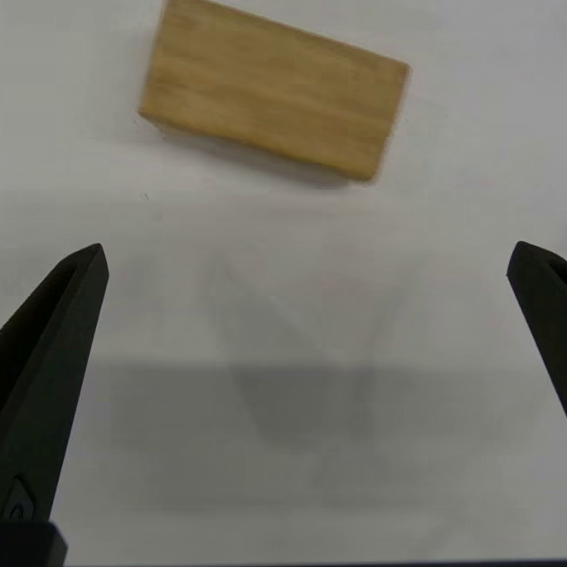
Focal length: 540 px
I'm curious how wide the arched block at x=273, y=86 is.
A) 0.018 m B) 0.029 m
B) 0.029 m
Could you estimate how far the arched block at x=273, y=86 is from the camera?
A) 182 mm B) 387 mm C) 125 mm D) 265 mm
C) 125 mm
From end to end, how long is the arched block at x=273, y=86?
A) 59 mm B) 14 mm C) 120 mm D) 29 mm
A) 59 mm
